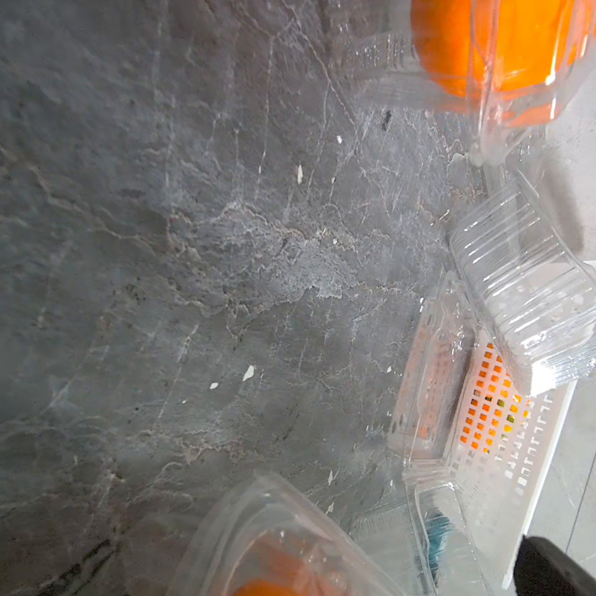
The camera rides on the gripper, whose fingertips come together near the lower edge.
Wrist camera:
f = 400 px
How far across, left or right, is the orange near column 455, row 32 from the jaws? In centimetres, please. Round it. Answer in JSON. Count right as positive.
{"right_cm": 4}
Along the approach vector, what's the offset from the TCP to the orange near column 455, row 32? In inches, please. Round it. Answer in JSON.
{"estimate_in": 4}
